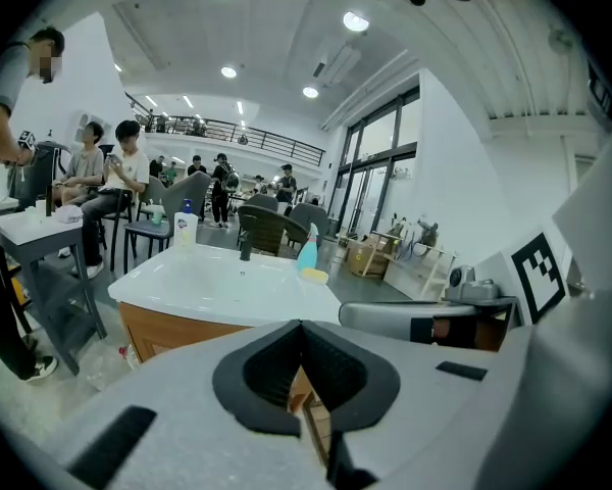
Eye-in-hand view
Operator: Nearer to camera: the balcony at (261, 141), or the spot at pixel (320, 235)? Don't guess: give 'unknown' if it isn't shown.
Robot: spot at pixel (320, 235)
